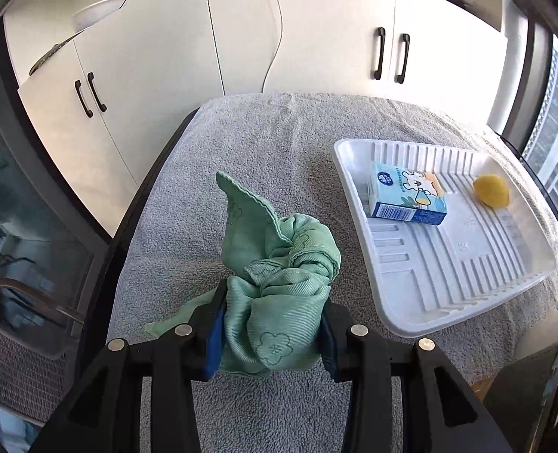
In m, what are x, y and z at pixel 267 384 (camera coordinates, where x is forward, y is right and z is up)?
(0.120, -0.006, -0.099)

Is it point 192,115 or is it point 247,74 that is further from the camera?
point 247,74

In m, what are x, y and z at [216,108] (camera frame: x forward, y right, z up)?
(0.358, -0.108, 0.208)

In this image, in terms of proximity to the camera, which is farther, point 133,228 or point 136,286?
point 133,228

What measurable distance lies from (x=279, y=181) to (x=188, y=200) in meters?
0.094

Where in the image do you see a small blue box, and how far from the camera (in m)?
(406, 198), 0.174 m

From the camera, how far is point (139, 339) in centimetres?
13.6

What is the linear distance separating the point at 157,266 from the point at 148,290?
23mm

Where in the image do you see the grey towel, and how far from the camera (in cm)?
(257, 146), 26.9 cm

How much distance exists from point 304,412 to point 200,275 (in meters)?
0.125

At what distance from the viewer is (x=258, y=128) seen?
0.979 ft

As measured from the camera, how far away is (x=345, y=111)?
0.328m

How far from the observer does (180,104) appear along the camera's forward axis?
46.9 cm

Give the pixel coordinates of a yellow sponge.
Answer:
(491, 191)

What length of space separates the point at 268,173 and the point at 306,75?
1.102 feet

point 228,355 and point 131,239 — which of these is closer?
point 228,355

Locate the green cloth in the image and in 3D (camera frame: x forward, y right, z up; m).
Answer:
(279,281), at (0.095, 0.000, -0.023)

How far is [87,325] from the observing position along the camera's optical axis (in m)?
0.140

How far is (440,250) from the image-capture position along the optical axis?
0.170 metres

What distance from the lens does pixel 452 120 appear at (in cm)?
33.9

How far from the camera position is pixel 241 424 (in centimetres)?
10.2
